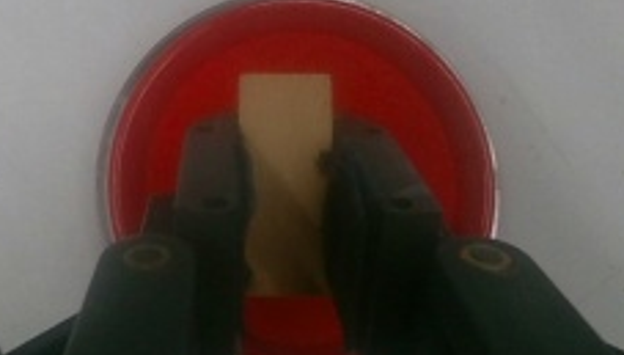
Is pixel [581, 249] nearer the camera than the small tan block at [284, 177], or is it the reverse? The small tan block at [284, 177]
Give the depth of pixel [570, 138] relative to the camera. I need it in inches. 5.7in
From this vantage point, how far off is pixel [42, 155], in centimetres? 12.3cm
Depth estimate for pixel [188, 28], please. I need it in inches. 4.6in
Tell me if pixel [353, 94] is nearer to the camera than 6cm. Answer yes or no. No
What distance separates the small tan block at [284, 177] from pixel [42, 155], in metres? 0.060m
